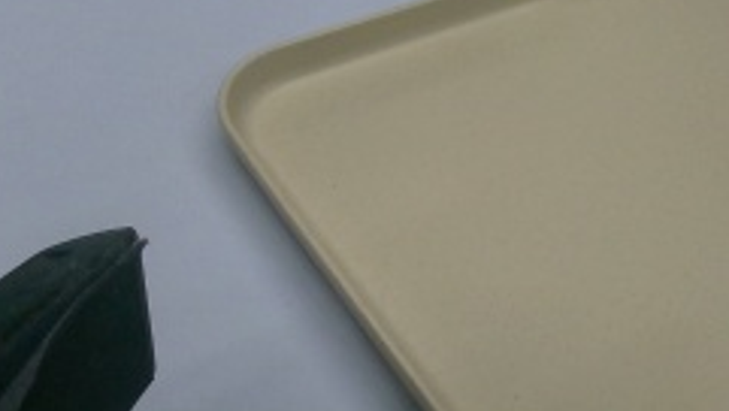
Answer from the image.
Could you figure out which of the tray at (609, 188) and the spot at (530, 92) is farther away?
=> spot at (530, 92)
